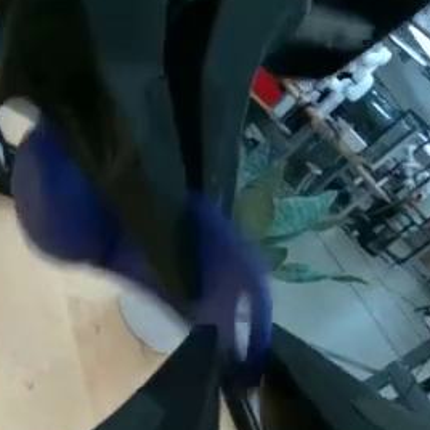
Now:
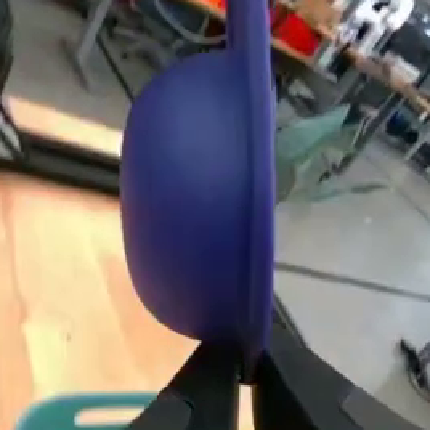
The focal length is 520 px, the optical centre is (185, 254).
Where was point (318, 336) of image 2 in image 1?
hidden
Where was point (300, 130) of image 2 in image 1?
[290, 210]
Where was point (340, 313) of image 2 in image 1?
hidden
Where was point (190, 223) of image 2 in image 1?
moved
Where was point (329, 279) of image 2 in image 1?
hidden
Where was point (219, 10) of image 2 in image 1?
hidden
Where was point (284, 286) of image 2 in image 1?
hidden
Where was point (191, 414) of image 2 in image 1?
on the gripper
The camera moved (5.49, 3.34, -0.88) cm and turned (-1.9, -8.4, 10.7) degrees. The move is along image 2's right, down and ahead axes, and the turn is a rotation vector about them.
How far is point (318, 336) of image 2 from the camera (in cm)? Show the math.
In image 1: hidden, so can't triangulate
Depth ≈ 239.7 cm
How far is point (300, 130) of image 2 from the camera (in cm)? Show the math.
In image 1: (290, 210)
Lens distortion: small
Corrected for the turn = (290, 210) rotated by (1.9, 8.4, -10.7) degrees = (360, 164)
Parallax in x = 360 − 300 = 60 px
Pixels from centre = 360 − 185 = 175 px
Depth = (focal length × move right − pixels from centre × move ahead) ÷ parallax = (520 × 5.49 − 175 × (-0.88)) ÷ 60 = (2854.8 − (-154)) ÷ 60 = 3008.8 ÷ 60 = 50.1 cm
